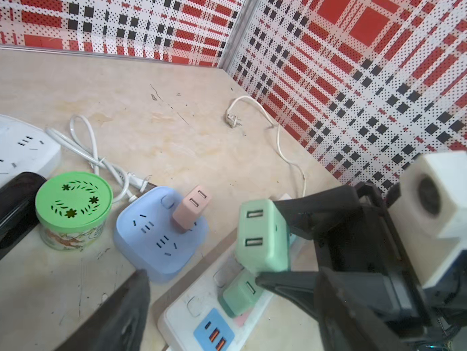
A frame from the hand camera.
- Which side should the gripper move toward to decrease its distance from the round tin at column 72, row 198? Return JSON.
- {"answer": "left"}
- Does the long white power strip appear to the left or to the right of the mint green plug at column 263, row 236 in the frame? Return JSON.
- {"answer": "left"}
- To land on the long white power strip, should the mint green plug at column 263, row 236 move up or down on screen? Return JSON.
- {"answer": "down"}
- To put the pale blue square socket where the round tin at column 72, row 198 is, should it go right or left in the photo? Return JSON.
- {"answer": "left"}
- Hey, if someone wanted to slide the pink plug at column 191, row 211 so it lines up with the gripper, would they push it right or left in the photo? Return JSON.
- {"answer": "right"}
- which direction in depth does the mint green plug at column 263, row 236 travel to get to the pale blue square socket: farther from the camera or closer to it? Return JSON.
- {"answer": "farther"}
- With respect to the pink plug at column 191, row 211, what is the relative position of the smaller green plug at column 242, row 294 along the camera's left/right, up/down and forward/back axes? Measure in millimeters. Count right and down and forward as positive. Return JSON.
- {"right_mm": 58, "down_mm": 68, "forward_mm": -38}
